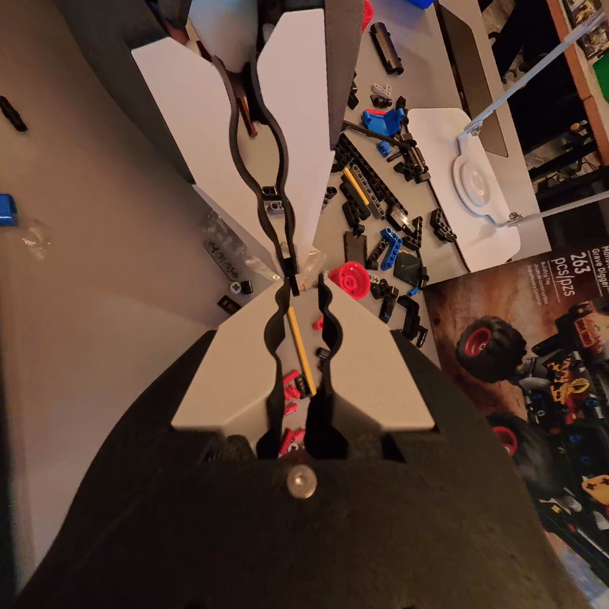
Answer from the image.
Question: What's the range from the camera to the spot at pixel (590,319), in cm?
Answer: 16.4 centimeters

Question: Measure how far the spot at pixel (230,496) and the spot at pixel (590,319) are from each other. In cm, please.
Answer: 23.1 centimeters

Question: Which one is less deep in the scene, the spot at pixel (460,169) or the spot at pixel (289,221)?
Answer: the spot at pixel (289,221)

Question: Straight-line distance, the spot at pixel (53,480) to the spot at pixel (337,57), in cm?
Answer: 21.1 centimeters

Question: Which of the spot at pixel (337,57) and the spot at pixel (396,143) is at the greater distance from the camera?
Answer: the spot at pixel (396,143)

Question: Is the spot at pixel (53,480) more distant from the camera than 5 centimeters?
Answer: yes

